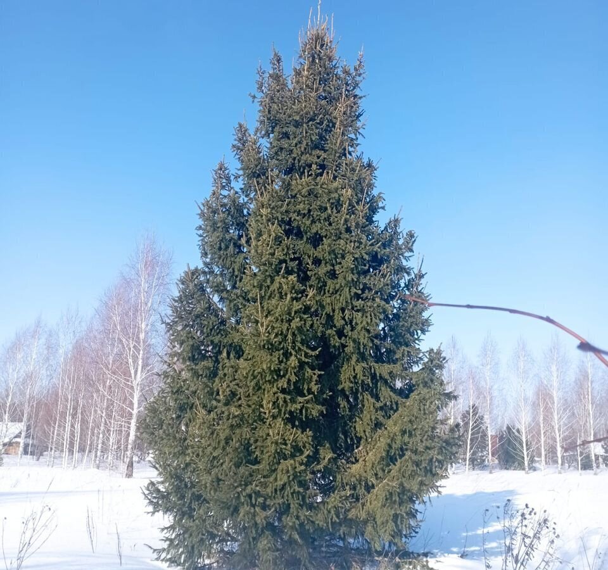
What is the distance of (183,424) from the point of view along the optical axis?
20.5 feet

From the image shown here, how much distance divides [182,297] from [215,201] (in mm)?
1408

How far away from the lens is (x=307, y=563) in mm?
5383

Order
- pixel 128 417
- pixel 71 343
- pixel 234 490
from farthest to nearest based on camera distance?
1. pixel 71 343
2. pixel 128 417
3. pixel 234 490

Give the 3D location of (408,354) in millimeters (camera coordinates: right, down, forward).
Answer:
(1332, 889, 6184)

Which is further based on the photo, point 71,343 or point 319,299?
point 71,343

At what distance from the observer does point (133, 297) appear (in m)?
19.3

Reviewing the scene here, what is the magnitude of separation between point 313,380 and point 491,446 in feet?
103

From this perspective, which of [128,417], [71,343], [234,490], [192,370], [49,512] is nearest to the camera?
[234,490]

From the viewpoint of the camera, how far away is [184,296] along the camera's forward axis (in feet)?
20.5

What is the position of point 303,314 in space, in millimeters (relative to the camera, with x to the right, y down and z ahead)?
(-11, 337, 5574)

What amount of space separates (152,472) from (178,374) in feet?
60.7

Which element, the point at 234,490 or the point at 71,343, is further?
the point at 71,343

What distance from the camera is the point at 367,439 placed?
5.90m

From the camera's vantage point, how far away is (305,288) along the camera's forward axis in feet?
19.8

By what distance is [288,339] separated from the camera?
5.25 m

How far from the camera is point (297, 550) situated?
542 cm

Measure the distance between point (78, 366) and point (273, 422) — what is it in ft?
90.5

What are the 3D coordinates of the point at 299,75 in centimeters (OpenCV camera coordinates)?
(-6, -314, 729)

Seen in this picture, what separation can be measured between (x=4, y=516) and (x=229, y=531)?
4.19m

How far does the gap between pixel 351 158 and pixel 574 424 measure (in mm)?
33684

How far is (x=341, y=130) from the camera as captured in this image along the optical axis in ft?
22.2

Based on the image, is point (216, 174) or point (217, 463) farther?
point (216, 174)
